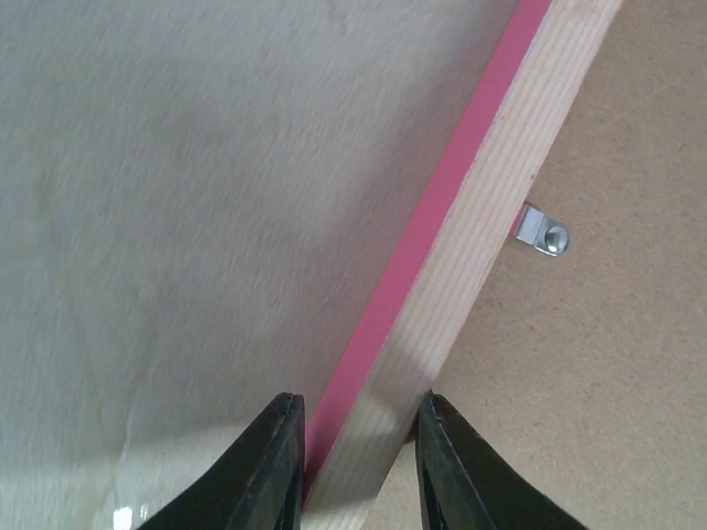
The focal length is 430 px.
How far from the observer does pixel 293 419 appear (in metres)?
0.078

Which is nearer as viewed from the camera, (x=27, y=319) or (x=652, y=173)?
(x=27, y=319)

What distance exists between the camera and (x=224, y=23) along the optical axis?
0.088 meters

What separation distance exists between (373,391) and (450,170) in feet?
0.168

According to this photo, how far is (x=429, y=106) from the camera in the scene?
99 millimetres

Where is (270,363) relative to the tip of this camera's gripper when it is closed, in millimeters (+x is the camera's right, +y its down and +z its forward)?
(-21, -11, 4)

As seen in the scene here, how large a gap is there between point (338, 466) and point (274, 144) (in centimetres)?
7.0

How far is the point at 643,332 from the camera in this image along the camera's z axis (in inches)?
4.80

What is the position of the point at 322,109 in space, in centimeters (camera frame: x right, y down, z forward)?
(-0.7, -3.4, 9.4)

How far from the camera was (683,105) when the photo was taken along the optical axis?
115 mm

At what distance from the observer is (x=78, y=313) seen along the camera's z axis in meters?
0.090

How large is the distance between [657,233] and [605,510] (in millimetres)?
82

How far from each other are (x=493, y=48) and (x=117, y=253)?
0.096m

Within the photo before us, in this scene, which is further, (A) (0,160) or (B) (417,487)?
(B) (417,487)

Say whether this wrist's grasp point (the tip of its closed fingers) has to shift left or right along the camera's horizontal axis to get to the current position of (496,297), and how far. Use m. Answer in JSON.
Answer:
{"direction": "right", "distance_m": 0.034}

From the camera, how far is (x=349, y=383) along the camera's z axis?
0.095 metres

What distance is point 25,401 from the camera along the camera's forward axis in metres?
0.090

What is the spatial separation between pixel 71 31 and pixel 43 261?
0.149 feet

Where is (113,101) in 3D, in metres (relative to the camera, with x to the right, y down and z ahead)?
(-0.049, -0.033, 0.086)

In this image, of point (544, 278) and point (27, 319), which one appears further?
point (544, 278)

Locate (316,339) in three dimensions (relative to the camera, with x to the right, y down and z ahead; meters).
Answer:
(-0.009, 0.017, 0.101)

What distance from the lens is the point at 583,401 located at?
0.392ft

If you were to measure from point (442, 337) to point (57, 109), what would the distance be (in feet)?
0.298

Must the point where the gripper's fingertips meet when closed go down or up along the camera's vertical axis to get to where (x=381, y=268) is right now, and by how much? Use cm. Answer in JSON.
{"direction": "up", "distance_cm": 3.3}

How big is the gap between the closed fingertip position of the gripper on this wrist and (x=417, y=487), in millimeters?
27
